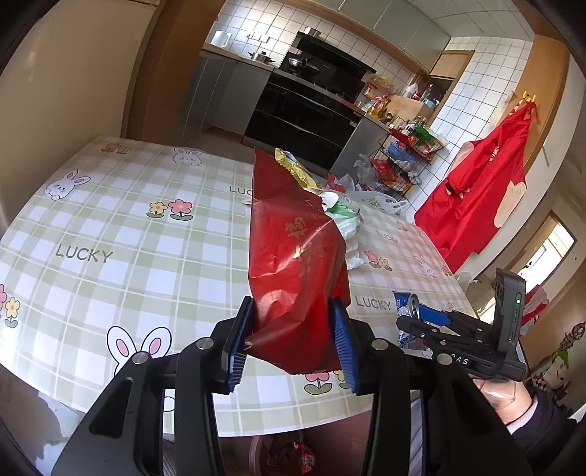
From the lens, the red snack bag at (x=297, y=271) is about 4 in away.
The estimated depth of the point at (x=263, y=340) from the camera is 3 in.
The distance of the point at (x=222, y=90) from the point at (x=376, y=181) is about 58 in.
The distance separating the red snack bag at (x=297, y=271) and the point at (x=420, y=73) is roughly 112 in.
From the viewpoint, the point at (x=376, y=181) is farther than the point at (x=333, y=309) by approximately 61 in.
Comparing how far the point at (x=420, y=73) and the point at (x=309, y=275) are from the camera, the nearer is the point at (x=309, y=275).
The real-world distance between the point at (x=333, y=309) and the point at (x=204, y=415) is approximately 3 in.
